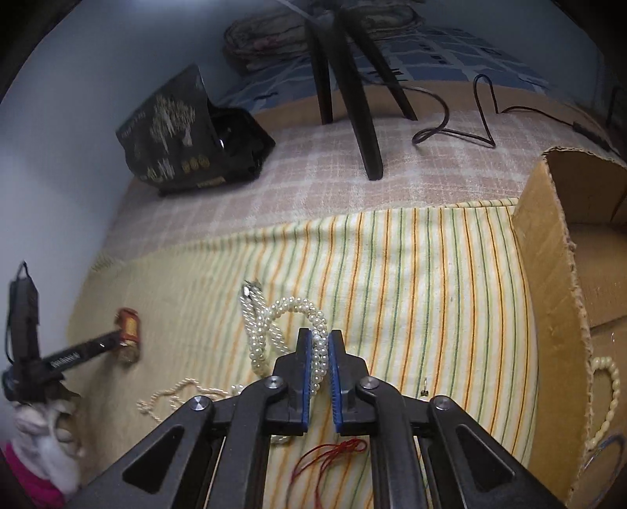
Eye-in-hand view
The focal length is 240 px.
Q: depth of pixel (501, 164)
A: About 14.9 cm from the camera.
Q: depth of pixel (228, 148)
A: About 21.0 cm from the camera.
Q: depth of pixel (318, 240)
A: About 16.9 cm from the camera.
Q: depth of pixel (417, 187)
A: About 16.7 cm from the camera.
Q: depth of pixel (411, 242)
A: About 14.5 cm from the camera.
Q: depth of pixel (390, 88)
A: About 18.8 cm from the camera.
